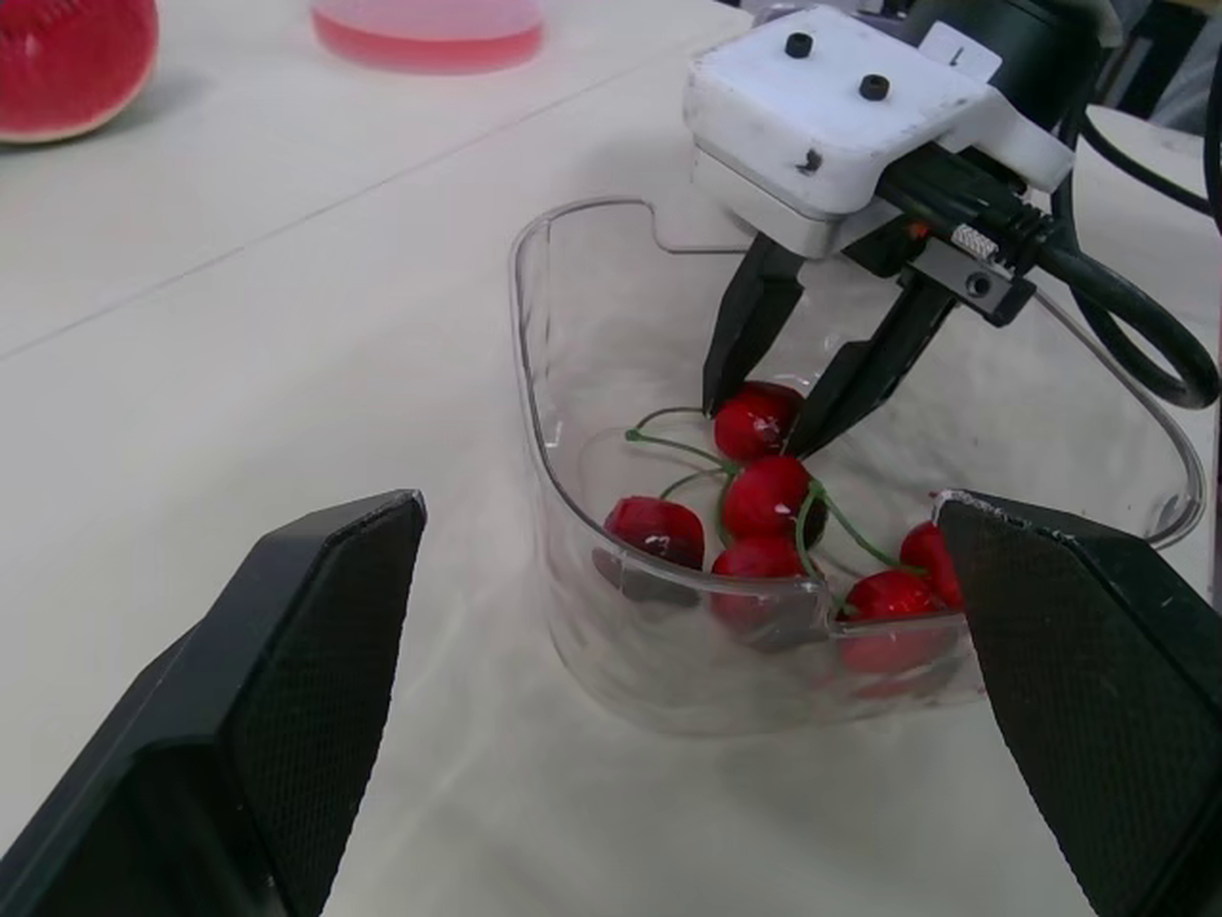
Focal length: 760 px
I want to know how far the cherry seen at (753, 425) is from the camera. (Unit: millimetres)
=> 241 mm.
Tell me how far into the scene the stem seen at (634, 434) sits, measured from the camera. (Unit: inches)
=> 9.7 in.
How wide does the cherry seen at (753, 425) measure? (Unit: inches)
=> 0.9 in.
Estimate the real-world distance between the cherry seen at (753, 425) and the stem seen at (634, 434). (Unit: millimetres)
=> 38 mm.
